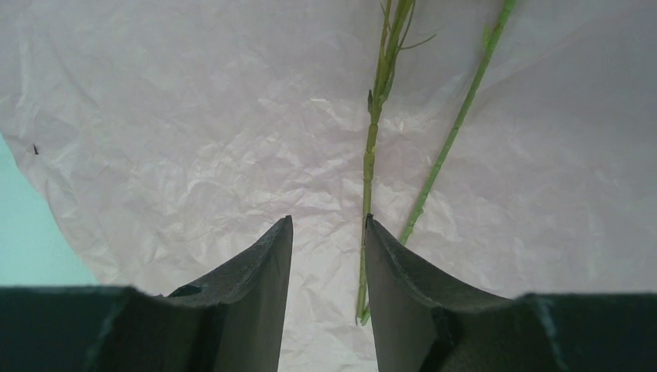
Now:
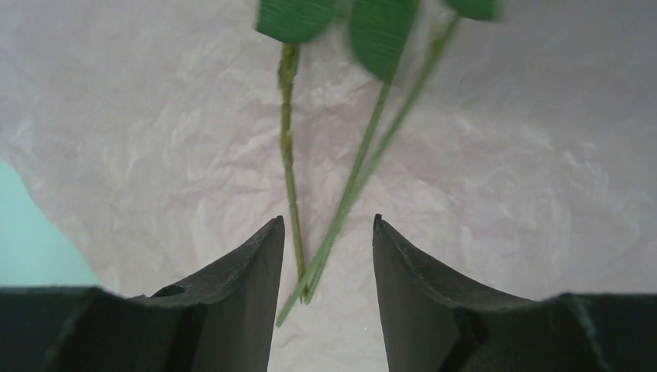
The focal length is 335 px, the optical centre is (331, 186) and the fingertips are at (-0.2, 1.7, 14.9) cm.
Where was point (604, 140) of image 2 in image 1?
[628, 160]
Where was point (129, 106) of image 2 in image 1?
[201, 129]
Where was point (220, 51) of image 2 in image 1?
[307, 82]
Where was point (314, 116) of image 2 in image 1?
[388, 142]
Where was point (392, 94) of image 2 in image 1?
[464, 122]
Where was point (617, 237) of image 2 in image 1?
[639, 241]
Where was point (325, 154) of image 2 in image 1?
[397, 175]
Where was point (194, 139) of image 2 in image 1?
[267, 162]
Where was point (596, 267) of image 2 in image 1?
[624, 269]
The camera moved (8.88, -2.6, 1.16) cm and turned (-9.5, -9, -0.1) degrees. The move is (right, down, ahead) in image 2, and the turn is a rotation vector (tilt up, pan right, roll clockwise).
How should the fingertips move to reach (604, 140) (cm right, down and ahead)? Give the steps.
Same point in image 1: (628, 160)
Lens distortion: small
Without the rotation = (628, 160) rotated by (9.5, 9, 0.1) degrees = (750, 93)
Parallax in x = 750 - 604 = 146 px
Pixels from centre = 750 - 331 = 419 px
Depth = (focal length * move right - pixels from centre * move ahead) / parallax = (335 * 8.88 - 419 * 1.16) / 146 = (2974.8 - 486.04) / 146 = 2488.76 / 146 = 17.0 cm
Right of the camera ~ 14.1 cm
Down from the camera ~ -2.3 cm
From the fingertips = (right, down, depth) - fingertips = (14.1, -2.3, 17.0) - (-0.2, 1.7, 14.9) = (14.3, -4.0, 2.1) cm
Between the fingers? no
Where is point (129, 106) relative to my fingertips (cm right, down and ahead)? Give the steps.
Same point in image 1: (201, 129)
Lens distortion: small
Without the rotation = (201, 129) rotated by (9.5, 9, 0.1) degrees = (255, 74)
Parallax in x = 255 - 129 = 126 px
Pixels from centre = 255 - 331 = -76 px
Depth = (focal length * move right - pixels from centre * move ahead) / parallax = (335 * 8.88 - (-76) * 1.16) / 126 = (2974.8 - (-88.16)) / 126 = 3062.96 / 126 = 24.3 cm
Right of the camera = (x - centre x) * depth / focal length = (129 - 331) * 24.3 / 335 = -14.7 cm
Down from the camera = (y - centre y) * depth / focal length = (106 - 186) * 24.3 / 335 = -5.8 cm
From the fingertips = (right, down, depth) - fingertips = (-14.7, -5.8, 24.3) - (-0.2, 1.7, 14.9) = (-14.5, -7.5, 9.4) cm
Between the fingers? no
